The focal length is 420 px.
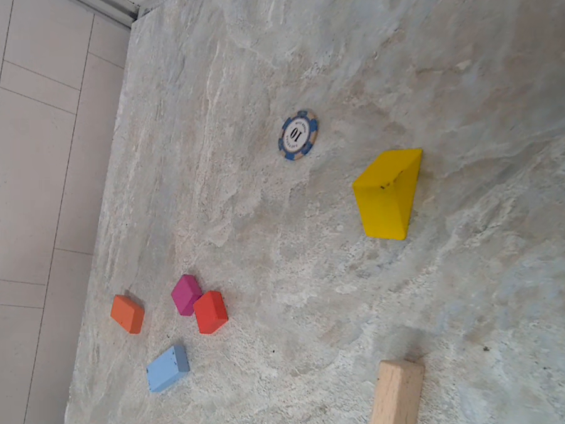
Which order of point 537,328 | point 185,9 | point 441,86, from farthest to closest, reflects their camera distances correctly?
point 185,9
point 441,86
point 537,328

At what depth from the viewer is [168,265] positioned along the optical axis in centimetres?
48.6

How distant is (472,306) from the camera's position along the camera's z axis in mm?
275

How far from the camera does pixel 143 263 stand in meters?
0.521

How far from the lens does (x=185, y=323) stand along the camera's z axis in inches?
17.47

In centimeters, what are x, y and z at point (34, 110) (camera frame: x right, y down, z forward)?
(-38.9, -15.0, 61.3)

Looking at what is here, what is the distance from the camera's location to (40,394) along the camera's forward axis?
2.063 ft

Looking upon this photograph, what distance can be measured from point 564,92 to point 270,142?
0.212 m

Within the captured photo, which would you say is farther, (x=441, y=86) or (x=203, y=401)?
(x=203, y=401)

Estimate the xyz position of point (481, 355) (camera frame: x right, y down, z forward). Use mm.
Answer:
(109, 79, 266)

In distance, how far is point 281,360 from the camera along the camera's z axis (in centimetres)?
35.3

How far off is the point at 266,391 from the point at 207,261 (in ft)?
0.471

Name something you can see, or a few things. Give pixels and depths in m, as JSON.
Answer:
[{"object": "magenta block", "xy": [186, 293], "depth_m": 0.430}, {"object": "blue-and-white chip", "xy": [297, 135], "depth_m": 0.389}, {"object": "blue block", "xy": [167, 369], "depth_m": 0.426}, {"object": "yellow block", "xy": [387, 195], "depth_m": 0.298}]

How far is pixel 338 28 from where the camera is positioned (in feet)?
1.271

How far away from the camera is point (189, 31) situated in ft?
1.799

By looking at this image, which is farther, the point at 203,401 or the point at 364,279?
the point at 203,401

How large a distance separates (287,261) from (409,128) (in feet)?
0.428

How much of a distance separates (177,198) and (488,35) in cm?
32.5
